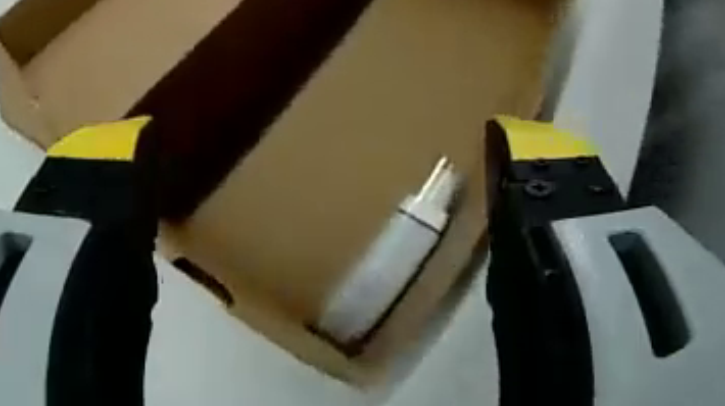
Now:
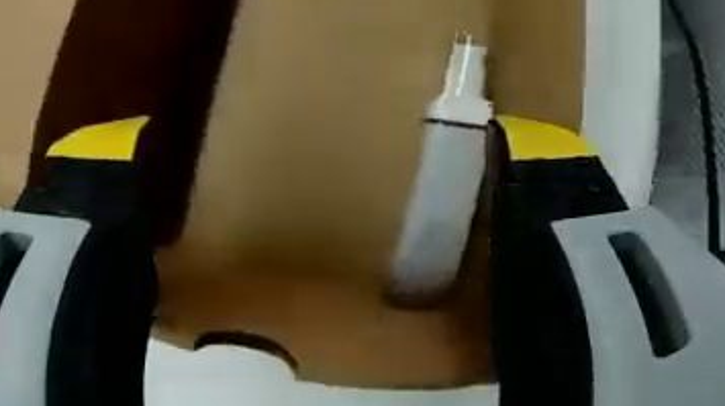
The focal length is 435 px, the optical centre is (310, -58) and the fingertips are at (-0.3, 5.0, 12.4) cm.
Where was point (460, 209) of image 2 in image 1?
[397, 275]
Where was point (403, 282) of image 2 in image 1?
[330, 313]
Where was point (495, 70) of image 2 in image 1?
[461, 196]
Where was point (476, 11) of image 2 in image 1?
[468, 151]
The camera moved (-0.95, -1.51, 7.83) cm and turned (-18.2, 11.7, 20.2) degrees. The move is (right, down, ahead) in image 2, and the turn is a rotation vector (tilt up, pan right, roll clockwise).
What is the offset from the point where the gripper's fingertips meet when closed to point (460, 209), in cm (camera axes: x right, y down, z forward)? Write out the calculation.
In image 1: (397, 275)
Lens distortion: too large to triangulate
Estimated depth ≈ 14.1 cm
Right of the camera ≈ 5.9 cm
Down from the camera ≈ 10.6 cm
From the fingertips = (right, down, depth) - fingertips = (5.9, 10.6, 14.1) - (-0.3, 5.0, 12.4) = (6.2, 5.6, 1.7) cm
Between the fingers? no
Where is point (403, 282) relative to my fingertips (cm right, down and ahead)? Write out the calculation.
In image 1: (330, 313)
Lens distortion: too large to triangulate
Estimated depth ≈ 13.0 cm
Right of the camera ≈ 3.7 cm
Down from the camera ≈ 13.5 cm
From the fingertips = (right, down, depth) - fingertips = (3.7, 13.5, 13.0) - (-0.3, 5.0, 12.4) = (4.0, 8.5, 0.6) cm
Between the fingers? no
